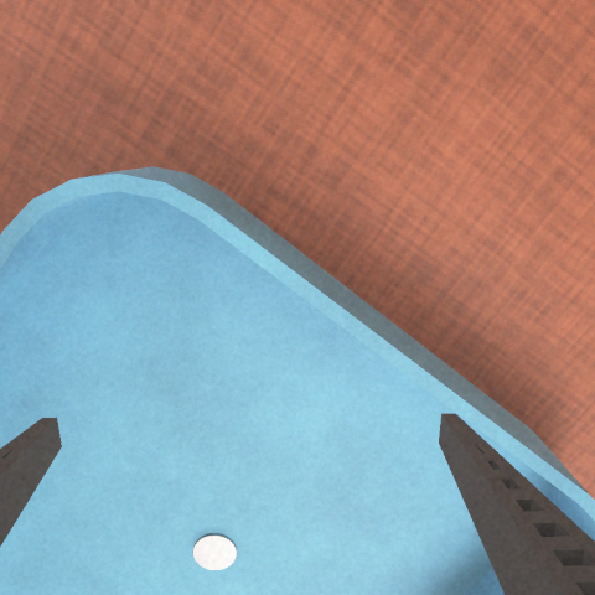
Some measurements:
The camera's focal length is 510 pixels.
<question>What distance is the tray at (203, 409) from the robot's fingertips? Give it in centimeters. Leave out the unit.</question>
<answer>9.7</answer>
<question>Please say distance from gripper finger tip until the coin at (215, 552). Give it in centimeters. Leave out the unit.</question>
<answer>14.8</answer>
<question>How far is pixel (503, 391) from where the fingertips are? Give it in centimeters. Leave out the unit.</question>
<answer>14.8</answer>
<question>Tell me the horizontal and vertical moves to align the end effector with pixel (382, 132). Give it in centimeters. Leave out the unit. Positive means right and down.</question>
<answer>[+5.0, -8.2]</answer>
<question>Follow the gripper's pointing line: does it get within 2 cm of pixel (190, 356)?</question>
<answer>no</answer>
